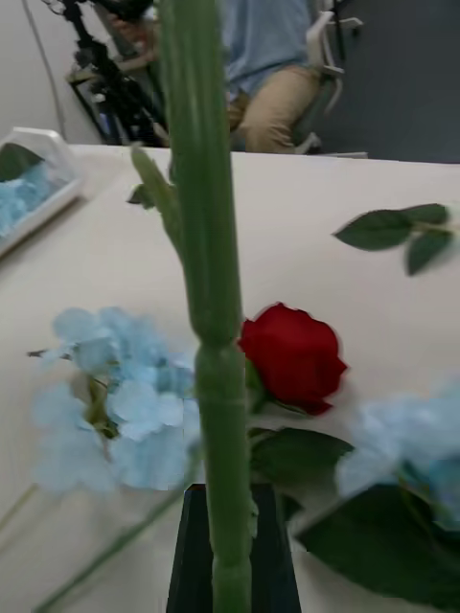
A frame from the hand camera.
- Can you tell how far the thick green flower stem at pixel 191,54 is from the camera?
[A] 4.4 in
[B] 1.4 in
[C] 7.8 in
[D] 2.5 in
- B
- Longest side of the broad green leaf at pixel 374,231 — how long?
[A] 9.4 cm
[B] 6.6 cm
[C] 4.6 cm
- B
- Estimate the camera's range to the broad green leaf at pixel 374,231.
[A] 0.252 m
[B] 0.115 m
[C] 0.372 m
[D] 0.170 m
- C
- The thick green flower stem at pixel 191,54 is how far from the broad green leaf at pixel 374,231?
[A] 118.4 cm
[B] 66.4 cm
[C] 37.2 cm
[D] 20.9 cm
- C
